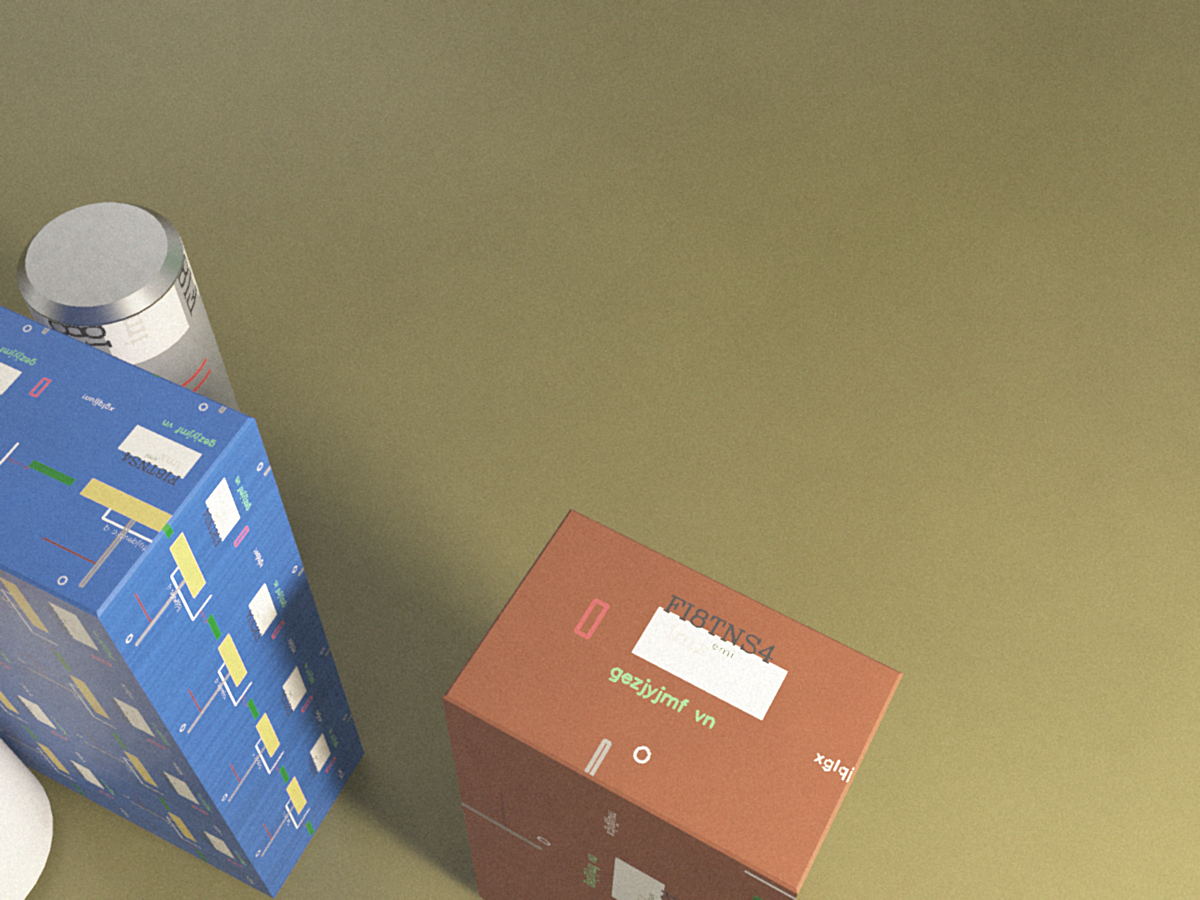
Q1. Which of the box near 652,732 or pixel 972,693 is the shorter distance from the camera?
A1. the box near 652,732

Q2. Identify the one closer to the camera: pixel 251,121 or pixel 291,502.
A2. pixel 291,502

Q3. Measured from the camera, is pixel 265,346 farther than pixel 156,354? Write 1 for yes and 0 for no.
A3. 1

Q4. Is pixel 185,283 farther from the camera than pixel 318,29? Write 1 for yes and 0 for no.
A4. 0

